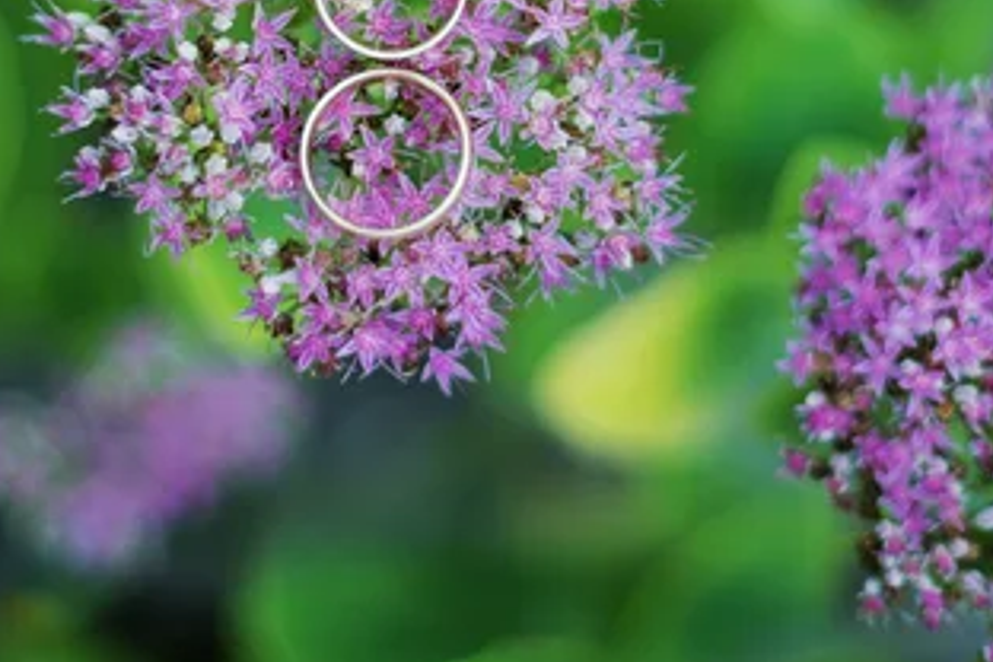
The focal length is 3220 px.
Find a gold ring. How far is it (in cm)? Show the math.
Pixel: (447, 198)
Edge pixels: (386, 240), (393, 68)
Span in pixels = sqrt((393 - 386)^2 + (240 - 68)^2) = 172 px
Actual span: about 2.2 cm
Depth = focal length * actual span / span in pixels = 3220 * 2.2 / 172 = 41.2 cm
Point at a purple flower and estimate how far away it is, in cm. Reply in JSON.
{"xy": [389, 151], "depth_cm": 40.5}
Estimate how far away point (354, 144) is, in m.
0.41
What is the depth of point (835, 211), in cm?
44.1
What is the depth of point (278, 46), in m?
0.41
